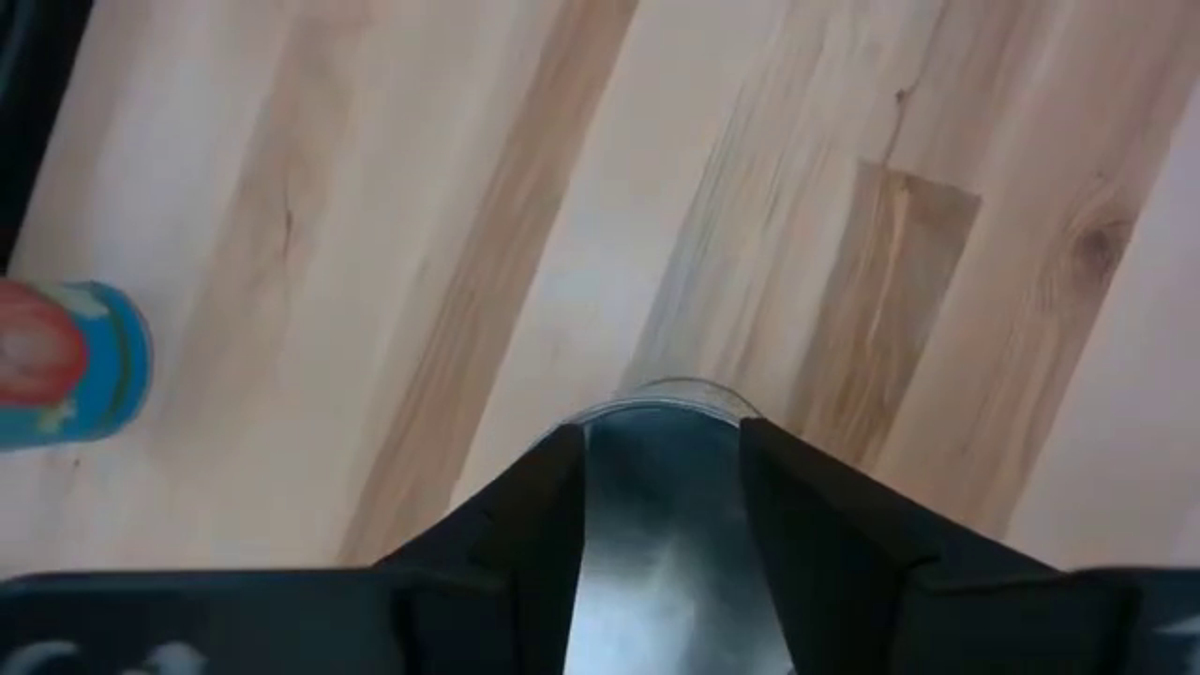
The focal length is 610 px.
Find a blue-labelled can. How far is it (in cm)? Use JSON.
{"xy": [72, 327], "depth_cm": 21.7}
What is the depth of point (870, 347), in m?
0.194
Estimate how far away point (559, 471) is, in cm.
8.4
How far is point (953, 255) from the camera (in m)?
0.190
